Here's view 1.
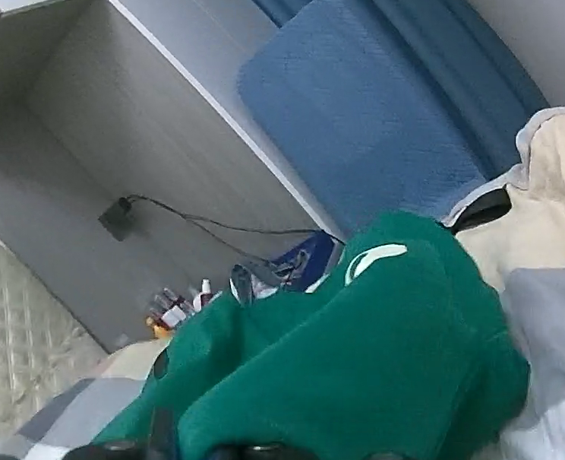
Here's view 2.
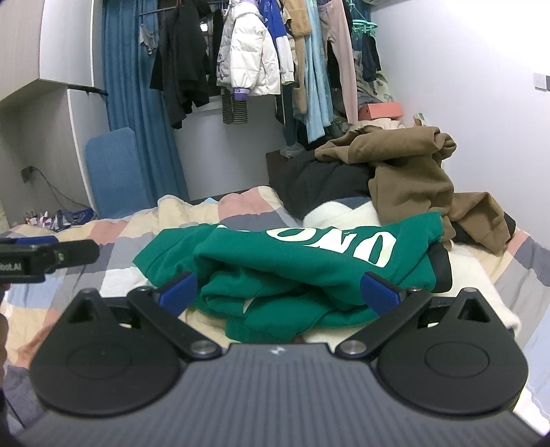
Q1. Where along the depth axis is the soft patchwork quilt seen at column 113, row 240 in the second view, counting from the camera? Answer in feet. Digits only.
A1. 2.5

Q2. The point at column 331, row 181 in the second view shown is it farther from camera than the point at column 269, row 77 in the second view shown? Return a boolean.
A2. false

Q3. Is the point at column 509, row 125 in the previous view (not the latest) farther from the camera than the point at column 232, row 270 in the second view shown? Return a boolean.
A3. true

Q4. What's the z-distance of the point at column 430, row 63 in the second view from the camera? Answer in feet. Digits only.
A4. 5.0

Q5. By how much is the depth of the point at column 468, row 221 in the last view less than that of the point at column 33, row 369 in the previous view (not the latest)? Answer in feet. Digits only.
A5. 2.0

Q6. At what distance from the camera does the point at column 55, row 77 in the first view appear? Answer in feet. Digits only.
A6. 4.9

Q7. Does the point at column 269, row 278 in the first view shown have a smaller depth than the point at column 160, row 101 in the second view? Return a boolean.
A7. true

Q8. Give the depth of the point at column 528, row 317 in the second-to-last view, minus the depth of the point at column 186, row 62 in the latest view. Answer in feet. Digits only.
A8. -2.4

